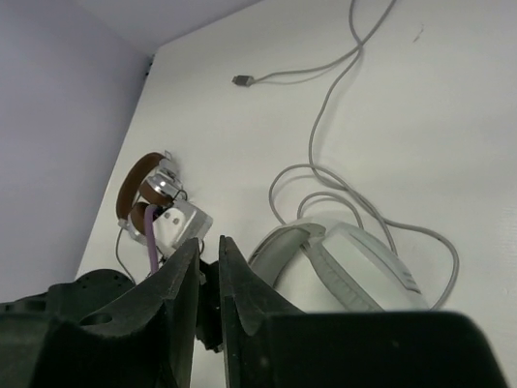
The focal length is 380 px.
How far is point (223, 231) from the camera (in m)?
0.57
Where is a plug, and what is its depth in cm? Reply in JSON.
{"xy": [243, 80], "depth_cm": 65.6}
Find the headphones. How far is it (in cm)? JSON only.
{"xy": [159, 187], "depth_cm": 61.3}
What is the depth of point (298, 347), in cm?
3.2
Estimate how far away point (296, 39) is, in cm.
60.5
